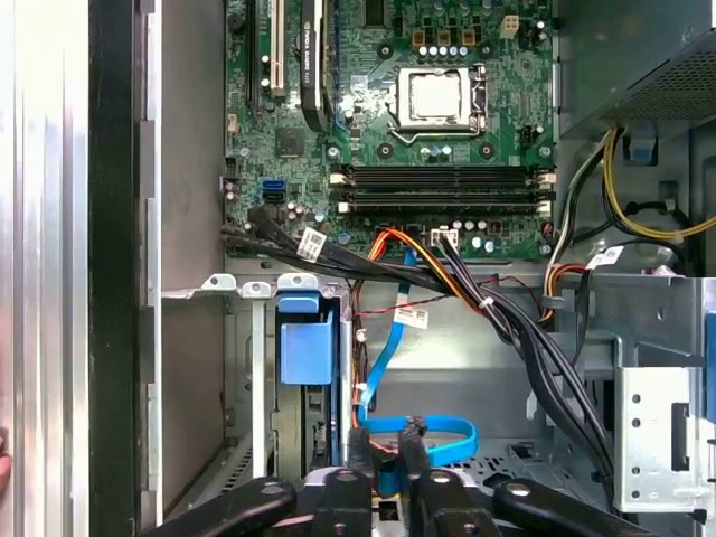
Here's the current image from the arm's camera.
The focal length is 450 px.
> Please estimate how far pixel (661, 18) lies from pixel (167, 175). Measure in centimetres.
26.5
> What's the depth of pixel (167, 175) in this frame? Measure in centimetres.
24.0
> From this vantage point, how far off is pixel (25, 207)? Measure in centimetres.
35.2
> How much more distant from the viewpoint is pixel (427, 154) than pixel (106, 323)? Measure in centimetres.
15.3
